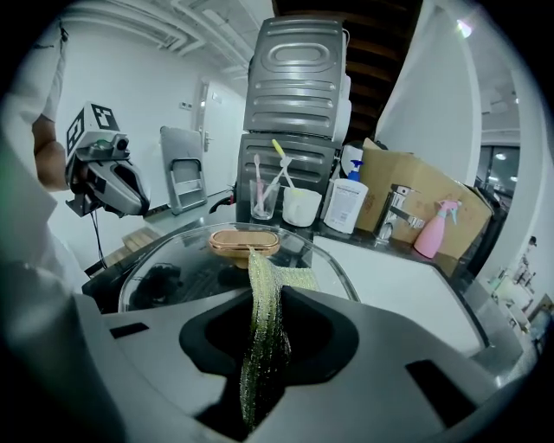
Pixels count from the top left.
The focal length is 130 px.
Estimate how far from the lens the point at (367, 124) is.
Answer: About 1.524 m
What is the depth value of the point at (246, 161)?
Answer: About 0.689 m
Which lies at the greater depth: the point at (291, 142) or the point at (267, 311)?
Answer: The point at (291, 142)
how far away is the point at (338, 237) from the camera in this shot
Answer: About 0.334 m
